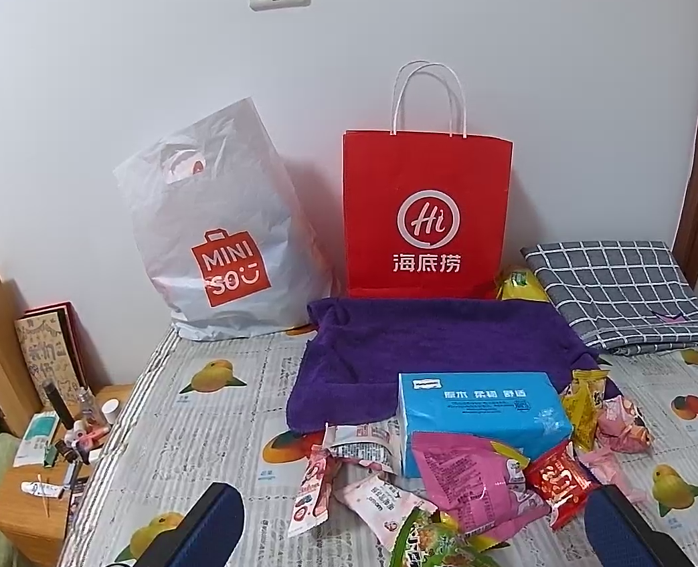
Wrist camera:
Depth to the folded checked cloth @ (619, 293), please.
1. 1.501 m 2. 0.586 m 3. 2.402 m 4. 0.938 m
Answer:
2
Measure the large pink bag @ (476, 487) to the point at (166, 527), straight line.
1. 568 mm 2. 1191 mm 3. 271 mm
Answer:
3
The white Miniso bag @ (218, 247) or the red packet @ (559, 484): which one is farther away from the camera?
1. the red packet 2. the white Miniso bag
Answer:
2
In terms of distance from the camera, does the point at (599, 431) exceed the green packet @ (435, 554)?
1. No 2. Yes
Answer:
2
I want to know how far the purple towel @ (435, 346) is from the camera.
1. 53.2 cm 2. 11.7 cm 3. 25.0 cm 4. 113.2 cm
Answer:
1
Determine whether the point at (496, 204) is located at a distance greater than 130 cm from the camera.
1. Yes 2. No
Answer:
2
